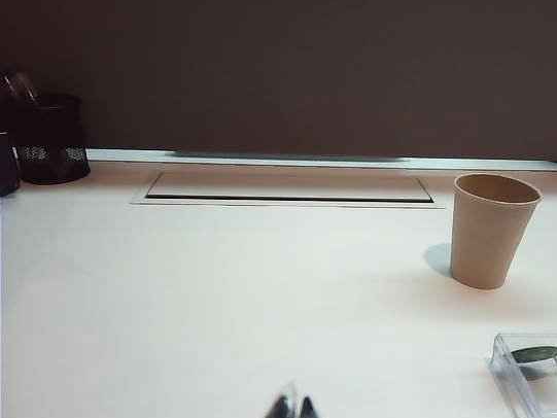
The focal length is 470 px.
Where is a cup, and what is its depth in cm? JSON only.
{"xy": [495, 206], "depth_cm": 38.3}
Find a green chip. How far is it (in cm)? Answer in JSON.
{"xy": [536, 353], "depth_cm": 32.7}
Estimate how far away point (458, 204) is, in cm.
40.7
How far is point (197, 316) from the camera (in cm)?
37.7
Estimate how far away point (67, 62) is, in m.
0.616
